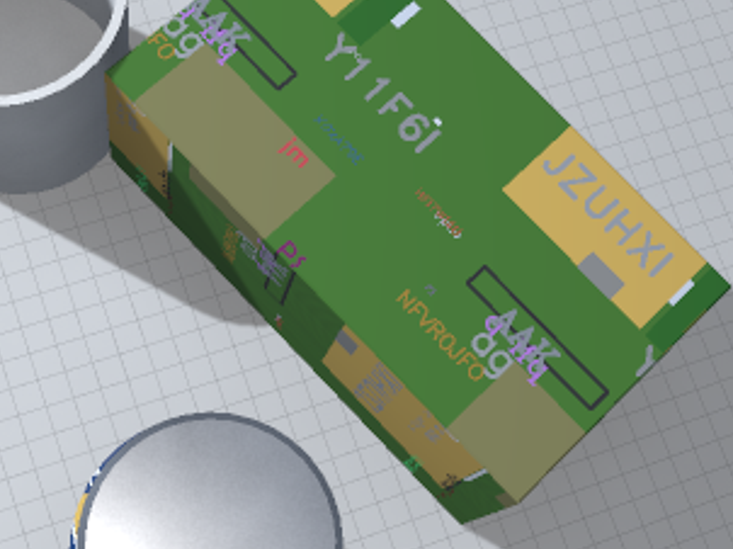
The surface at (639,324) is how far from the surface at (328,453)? 4.5 inches
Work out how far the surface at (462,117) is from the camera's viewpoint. 15.5 inches
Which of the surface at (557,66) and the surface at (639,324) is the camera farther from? the surface at (557,66)
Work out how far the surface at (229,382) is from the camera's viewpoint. 17.0 inches
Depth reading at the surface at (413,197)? 15.1 inches
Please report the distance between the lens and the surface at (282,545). 11.2 inches
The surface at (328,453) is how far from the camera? 16.9 inches
